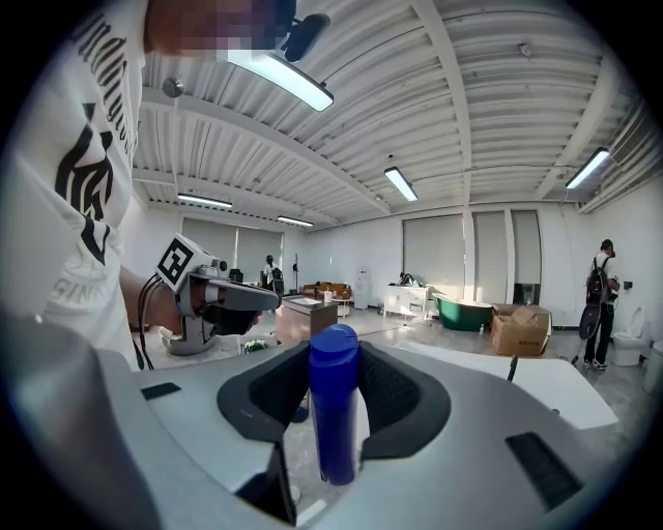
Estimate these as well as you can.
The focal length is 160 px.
[INFO] depth at the spot at [269, 144]: 5.3 feet
[INFO] direct distance the spot at [242, 177]–the spot at [242, 299]: 11.4 feet
[INFO] proximity winner the spot at [320, 240] vs the spot at [480, 271]: The spot at [480, 271]
[INFO] depth reading for the spot at [242, 299]: 0.6 feet
[INFO] further back: the spot at [242, 177] or the spot at [448, 293]: The spot at [448, 293]
[INFO] measured depth of the spot at [463, 255]: 10.6 feet
